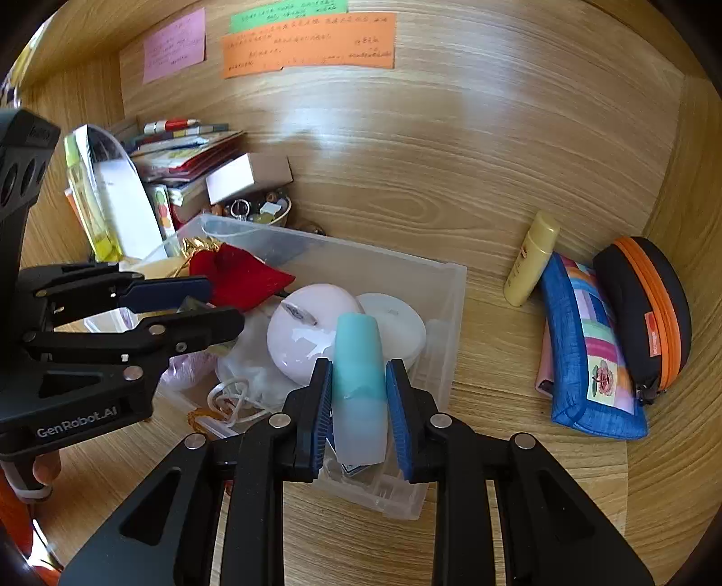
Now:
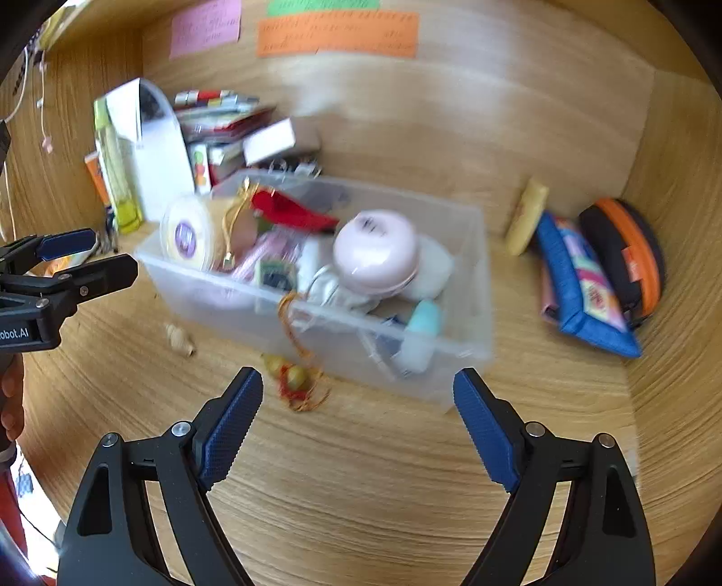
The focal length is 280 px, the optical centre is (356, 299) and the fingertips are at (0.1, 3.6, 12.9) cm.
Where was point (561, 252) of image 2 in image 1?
[566, 314]
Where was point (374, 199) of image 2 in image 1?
[338, 252]
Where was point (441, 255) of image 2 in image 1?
[412, 323]
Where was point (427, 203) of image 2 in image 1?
[399, 259]
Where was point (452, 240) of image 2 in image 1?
[428, 302]
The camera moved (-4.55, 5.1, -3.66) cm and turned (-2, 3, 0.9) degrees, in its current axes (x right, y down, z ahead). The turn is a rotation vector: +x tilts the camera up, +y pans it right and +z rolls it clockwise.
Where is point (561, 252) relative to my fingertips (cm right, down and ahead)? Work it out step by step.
Match in image 1: (566, 314)
Lens distortion: too large to triangulate
Depth by eye ~ 23.0 cm
Right of the camera ~ 21.3 cm
Down from the camera ~ -4.9 cm
From the fingertips = (right, down, depth) - fingertips = (21.3, -4.9, 23.0) - (0.1, 3.6, 12.9) = (21.2, -8.5, 10.1) cm
If I closed now, would that point be between the fingertips? no
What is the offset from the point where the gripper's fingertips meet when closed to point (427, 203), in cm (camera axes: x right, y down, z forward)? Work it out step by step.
Match in image 1: (399, 259)
Lens distortion: too large to triangulate
Depth by eye ~ 23.8 cm
Right of the camera ~ 6.5 cm
Down from the camera ~ -8.8 cm
From the fingertips = (right, down, depth) - fingertips = (6.5, -8.8, 23.8) - (0.1, 3.6, 12.9) = (6.4, -12.4, 10.9) cm
If I closed now, would that point be between the fingertips? no
